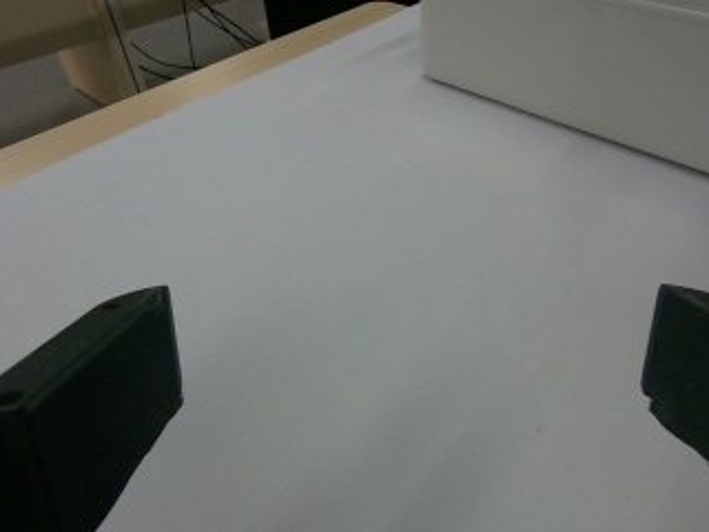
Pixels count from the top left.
Of pixel 96,29 and the bare worktop near 368,256, the more distant from the viewpoint is pixel 96,29.
Measured in 3D, the distance from pixel 247,218 to the bare worktop near 368,256 is eight centimetres.
From the viewpoint of this photo, pixel 535,433 is twenty centimetres away.
Pixel 470,158 appears at a camera distance of thirty-four centimetres.
Taking depth into account, pixel 408,149 and pixel 422,406 are twenty-one centimetres apart.
The range from the camera to pixel 422,406 is twenty-one centimetres.
Relative to the camera, pixel 247,218 sits at a depth of thirty centimetres.
Looking through the camera, pixel 408,149 is about thirty-five centimetres away.
